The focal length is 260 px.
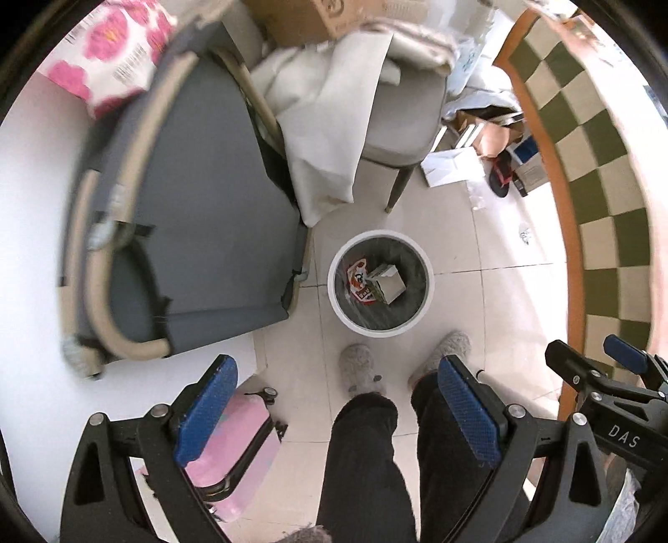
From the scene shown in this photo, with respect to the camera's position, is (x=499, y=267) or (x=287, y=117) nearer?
(x=287, y=117)

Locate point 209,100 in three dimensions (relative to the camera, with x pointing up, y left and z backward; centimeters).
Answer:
(22.8, 16.3, -23.1)

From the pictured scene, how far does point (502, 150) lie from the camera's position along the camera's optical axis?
781 mm

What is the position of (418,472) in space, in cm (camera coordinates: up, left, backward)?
(-77.7, -32.4, -81.4)

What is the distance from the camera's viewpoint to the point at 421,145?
0.418 metres

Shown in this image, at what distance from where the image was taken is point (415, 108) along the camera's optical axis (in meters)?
0.416

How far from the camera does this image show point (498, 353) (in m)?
0.819

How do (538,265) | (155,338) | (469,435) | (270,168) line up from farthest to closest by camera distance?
(538,265), (270,168), (155,338), (469,435)

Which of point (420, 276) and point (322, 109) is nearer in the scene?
point (322, 109)

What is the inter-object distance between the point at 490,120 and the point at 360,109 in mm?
713

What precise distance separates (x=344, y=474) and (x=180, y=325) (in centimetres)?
37.4

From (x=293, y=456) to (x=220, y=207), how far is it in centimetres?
93.9

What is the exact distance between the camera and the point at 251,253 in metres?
0.478

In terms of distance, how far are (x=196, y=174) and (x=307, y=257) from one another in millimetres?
594

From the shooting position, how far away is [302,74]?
1.087 ft

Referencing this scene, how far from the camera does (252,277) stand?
511 mm

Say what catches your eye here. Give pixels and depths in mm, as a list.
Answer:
- round white trash bin (346, 315): 596 mm
- red-and-white wrapper (360, 283): 760 mm
- small white carton (388, 283): 688 mm
- pink suitcase (234, 451): 499 mm
- grey-cushioned chair (200, 217): 297 mm

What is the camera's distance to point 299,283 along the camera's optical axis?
2.782 feet
